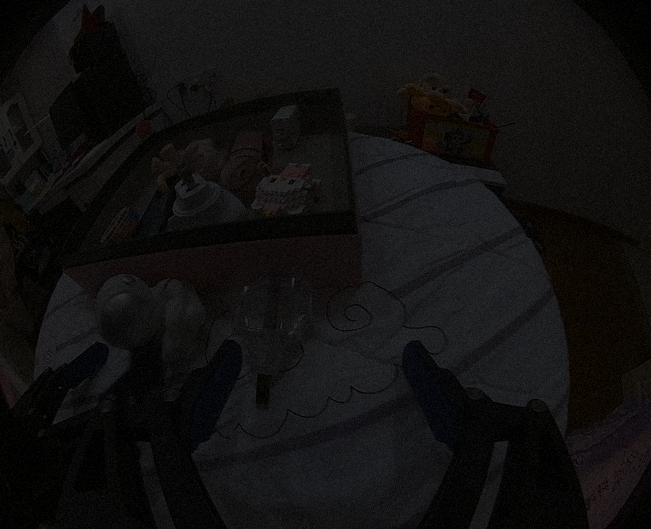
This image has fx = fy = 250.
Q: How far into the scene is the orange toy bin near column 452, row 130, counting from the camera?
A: Approximately 26.3 inches
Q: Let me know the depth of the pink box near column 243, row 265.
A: Approximately 5.5 inches
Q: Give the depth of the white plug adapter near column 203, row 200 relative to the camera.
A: Approximately 5.7 inches
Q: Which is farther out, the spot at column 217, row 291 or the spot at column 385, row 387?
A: The spot at column 217, row 291
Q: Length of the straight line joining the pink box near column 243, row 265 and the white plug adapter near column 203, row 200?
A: Approximately 2.2 inches
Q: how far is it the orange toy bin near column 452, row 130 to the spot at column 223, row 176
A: Approximately 33.0 inches
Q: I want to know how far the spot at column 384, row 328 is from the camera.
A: Approximately 5.4 inches
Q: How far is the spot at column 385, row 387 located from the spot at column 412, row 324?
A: Approximately 1.6 inches
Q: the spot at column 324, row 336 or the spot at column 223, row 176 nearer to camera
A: The spot at column 324, row 336
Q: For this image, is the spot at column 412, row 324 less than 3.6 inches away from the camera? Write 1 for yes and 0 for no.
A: 0
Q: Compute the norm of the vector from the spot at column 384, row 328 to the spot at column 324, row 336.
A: Approximately 1.4 inches
